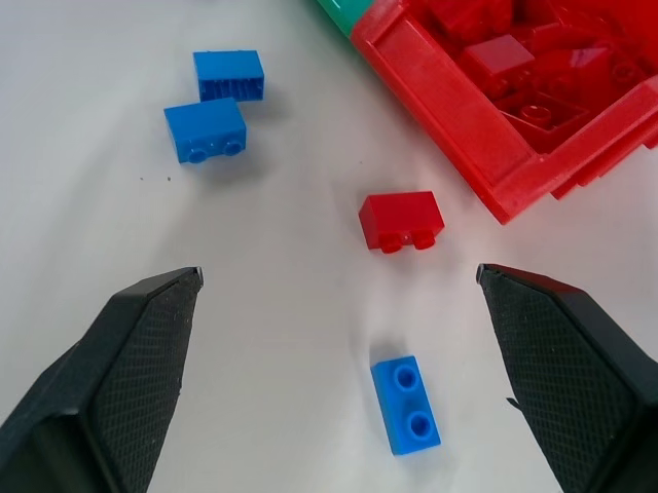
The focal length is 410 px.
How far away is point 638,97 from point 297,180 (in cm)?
14.1

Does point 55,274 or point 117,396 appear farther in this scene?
point 55,274

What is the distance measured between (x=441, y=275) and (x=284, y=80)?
0.135 meters

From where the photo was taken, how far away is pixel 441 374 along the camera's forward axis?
0.164 m

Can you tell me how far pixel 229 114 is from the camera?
181mm

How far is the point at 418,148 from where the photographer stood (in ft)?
0.697

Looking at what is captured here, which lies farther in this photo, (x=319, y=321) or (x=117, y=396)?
(x=319, y=321)

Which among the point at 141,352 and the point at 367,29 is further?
the point at 367,29

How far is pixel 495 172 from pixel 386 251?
0.057m

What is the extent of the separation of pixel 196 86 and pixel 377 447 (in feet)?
0.633

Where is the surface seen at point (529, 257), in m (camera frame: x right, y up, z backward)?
(0.096, -0.005, -0.189)

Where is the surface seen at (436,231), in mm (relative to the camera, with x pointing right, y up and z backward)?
(50, 6, -180)

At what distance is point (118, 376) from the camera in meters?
0.062

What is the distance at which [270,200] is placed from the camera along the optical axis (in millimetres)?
190

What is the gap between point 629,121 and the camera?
0.150 metres

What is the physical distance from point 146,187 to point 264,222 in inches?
2.22

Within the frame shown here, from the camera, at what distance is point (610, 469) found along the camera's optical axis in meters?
0.061

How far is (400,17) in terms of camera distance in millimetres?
185

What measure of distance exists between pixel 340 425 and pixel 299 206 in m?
0.096

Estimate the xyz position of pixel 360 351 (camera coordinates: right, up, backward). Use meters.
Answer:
(0.015, -0.043, -0.165)

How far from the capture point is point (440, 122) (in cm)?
18.3
